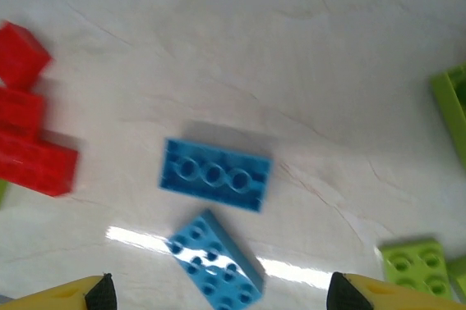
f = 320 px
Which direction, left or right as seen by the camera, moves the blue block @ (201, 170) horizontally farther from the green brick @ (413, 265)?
left
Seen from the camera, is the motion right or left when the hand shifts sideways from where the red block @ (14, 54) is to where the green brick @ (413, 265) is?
right
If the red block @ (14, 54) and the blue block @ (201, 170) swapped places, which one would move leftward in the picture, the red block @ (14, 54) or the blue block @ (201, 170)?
the blue block
